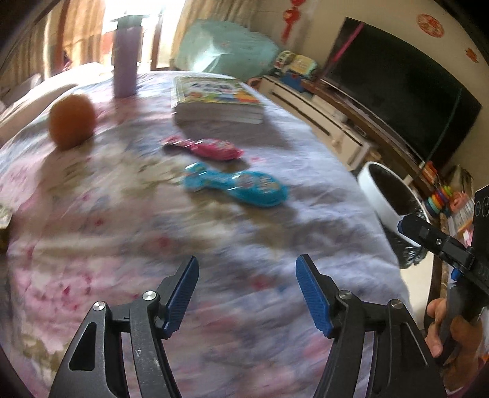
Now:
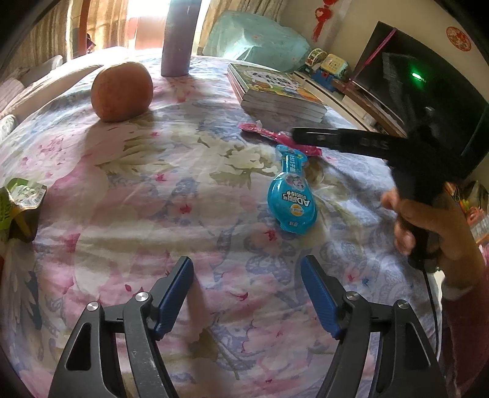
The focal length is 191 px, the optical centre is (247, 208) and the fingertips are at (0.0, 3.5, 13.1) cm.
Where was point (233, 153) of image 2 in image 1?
[145, 169]
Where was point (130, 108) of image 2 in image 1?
[75, 137]
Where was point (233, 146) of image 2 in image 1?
[148, 162]
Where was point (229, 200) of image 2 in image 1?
[131, 212]
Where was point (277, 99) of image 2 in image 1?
[208, 107]
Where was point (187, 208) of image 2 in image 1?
[100, 221]
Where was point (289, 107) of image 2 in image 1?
[223, 113]
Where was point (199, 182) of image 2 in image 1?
[112, 198]
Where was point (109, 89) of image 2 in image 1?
[59, 121]
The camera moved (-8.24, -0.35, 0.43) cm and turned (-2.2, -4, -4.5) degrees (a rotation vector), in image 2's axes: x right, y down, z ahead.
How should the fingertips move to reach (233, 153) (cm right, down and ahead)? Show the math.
In image 1: (145, 169)
Lens distortion: too large to triangulate
Estimated depth ≈ 20.1 cm
Right of the camera = (x - centre x) · depth / focal length = (233 - 247) · 20.1 / 191 = -1.5 cm
Down from the camera = (y - centre y) · depth / focal length = (153 - 208) · 20.1 / 191 = -5.8 cm
Offset = (right, down, depth) - fingertips = (-1.5, -5.8, 20.1) - (0.0, 3.5, 13.1) = (-1.5, -9.3, 7.0) cm
If I closed now, would that point be between the fingertips? no
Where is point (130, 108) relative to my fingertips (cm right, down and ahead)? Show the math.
In image 1: (75, 137)
Lens distortion: too large to triangulate
Estimated depth ≈ 18.3 cm
Right of the camera ≈ -14.8 cm
Down from the camera ≈ -12.7 cm
Offset = (right, down, depth) - fingertips = (-14.8, -12.7, 18.3) - (0.0, 3.5, 13.1) = (-14.8, -16.2, 5.2) cm
If I closed now, would that point be between the fingertips? no
